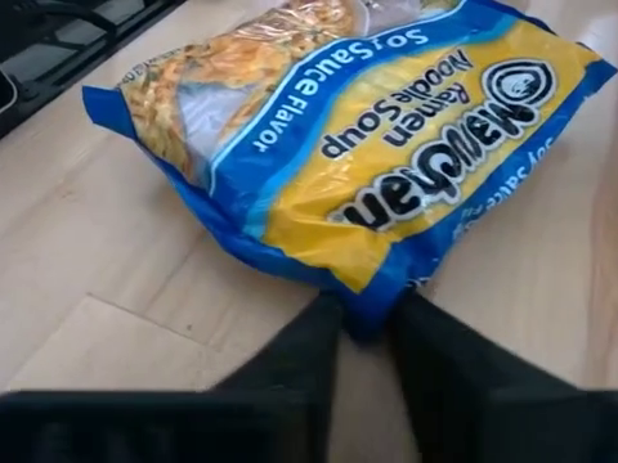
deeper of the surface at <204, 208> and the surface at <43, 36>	The surface at <43, 36>.
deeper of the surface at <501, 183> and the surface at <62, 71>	The surface at <62, 71>.
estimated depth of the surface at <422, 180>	10.6 cm.
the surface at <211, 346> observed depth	11.3 cm.
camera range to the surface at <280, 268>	10.3 cm.
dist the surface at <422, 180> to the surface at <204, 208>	5.8 cm.
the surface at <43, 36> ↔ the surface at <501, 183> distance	20.1 cm.
